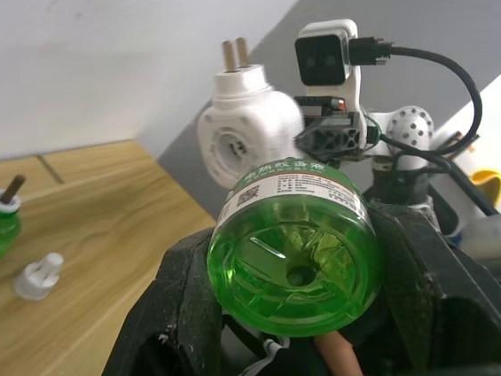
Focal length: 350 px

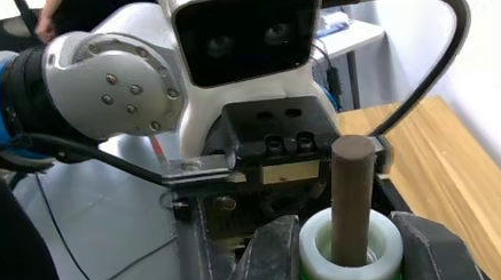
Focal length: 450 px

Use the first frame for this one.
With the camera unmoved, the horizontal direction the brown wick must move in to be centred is right.
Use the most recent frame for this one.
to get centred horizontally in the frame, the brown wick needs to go left.
